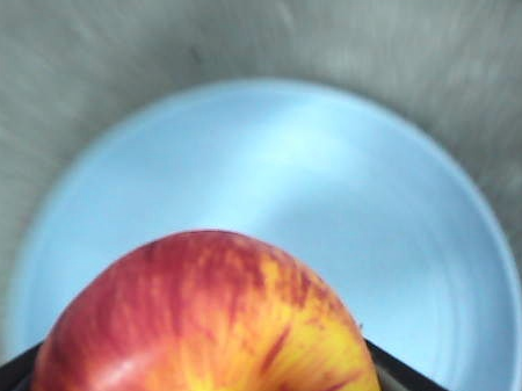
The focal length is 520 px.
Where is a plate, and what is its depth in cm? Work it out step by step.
Location: (307, 168)
Endpoints: (43, 205), (514, 264)
Apparent size = √((514 - 43)² + (264 - 205)²) = 475 px
True size ≈ 20.7 cm
Distance = focal length · true size / apparent size = 520 · 20.7 / 475 = 22.7 cm
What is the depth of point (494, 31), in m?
0.234
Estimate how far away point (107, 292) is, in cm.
9.6
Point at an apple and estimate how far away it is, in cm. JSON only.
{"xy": [207, 363], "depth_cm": 8.7}
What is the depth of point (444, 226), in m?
0.229
